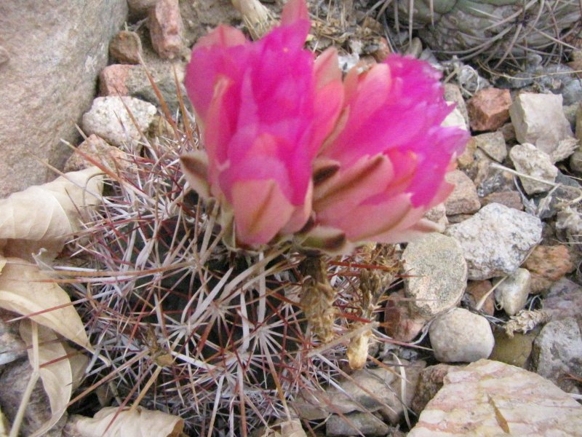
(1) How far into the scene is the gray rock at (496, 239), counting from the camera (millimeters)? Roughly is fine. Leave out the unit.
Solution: 310
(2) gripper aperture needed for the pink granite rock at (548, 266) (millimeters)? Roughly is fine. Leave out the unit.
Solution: 15
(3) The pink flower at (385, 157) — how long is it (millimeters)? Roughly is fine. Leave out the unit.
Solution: 45
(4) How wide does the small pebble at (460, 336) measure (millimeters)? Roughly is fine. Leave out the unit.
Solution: 23
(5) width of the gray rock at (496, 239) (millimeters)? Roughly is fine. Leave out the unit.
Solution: 28
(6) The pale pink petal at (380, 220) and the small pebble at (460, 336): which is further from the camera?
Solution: small pebble
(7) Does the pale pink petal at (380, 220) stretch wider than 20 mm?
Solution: no
